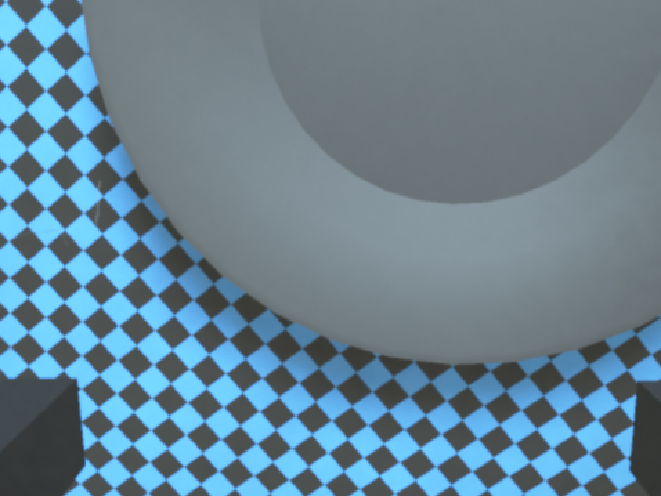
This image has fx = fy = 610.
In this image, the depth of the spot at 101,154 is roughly 197 mm.
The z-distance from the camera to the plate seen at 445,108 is 184 mm.
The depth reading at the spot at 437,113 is 184 mm.
